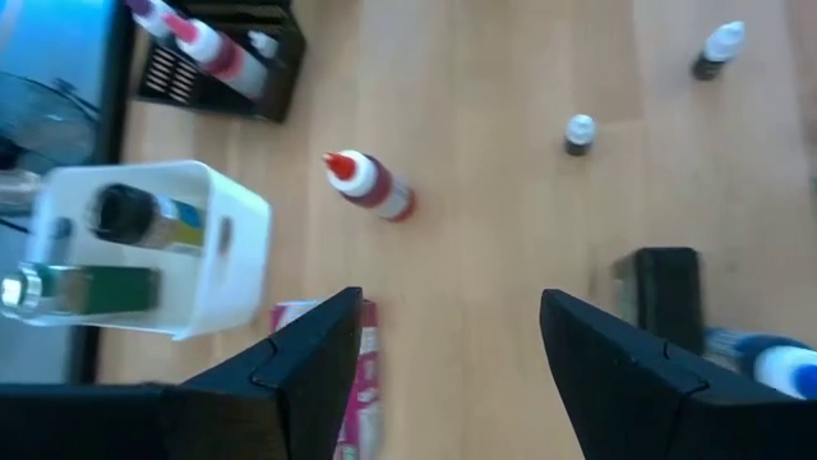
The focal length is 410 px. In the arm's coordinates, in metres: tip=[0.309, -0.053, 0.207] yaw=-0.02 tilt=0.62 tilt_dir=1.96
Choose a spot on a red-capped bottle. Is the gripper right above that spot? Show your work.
Red-capped bottle: at (370, 188)
Spot straight below the gripper: (505, 318)
Offset right in the image ≈ -0.077 m
Offset up in the image ≈ 0.083 m
Image right, in the arm's axes = (cos(yaw), sin(yaw)) = (cos(-0.02), sin(-0.02)) = (1.000, -0.020)
Image up, in the arm's axes = (-sin(yaw), cos(yaw)) = (0.020, 1.000)
Move = offset right × image right + offset up × image up = -0.077 × (1.000, -0.020) + 0.083 × (0.020, 1.000) = (-0.075, 0.085) m
Goal = tip + move = (0.309, -0.053) + (-0.075, 0.085) = (0.234, 0.032) m
Distance to move = √((-0.075)² + 0.085²) = 0.113 m
Lined up (within 0.02 m)? 0.113 ≥ 0.02, so no
